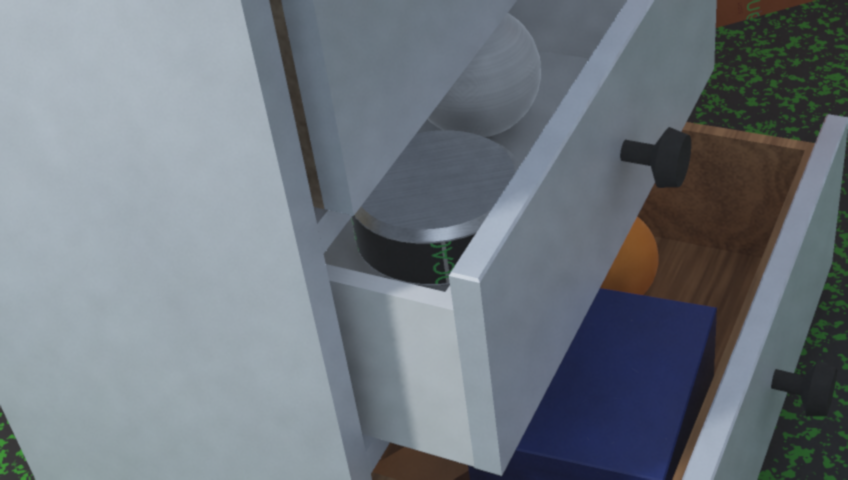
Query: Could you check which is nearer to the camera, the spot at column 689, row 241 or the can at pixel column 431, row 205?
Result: can at pixel column 431, row 205
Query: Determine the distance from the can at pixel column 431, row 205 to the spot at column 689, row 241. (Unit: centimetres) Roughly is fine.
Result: 26
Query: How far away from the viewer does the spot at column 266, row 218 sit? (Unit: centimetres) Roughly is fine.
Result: 45
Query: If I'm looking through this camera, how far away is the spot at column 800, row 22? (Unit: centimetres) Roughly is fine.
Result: 101
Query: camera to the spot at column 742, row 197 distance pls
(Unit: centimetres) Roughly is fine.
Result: 76
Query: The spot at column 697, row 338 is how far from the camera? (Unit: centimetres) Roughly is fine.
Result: 62
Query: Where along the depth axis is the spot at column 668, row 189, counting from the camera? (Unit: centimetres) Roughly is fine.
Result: 78
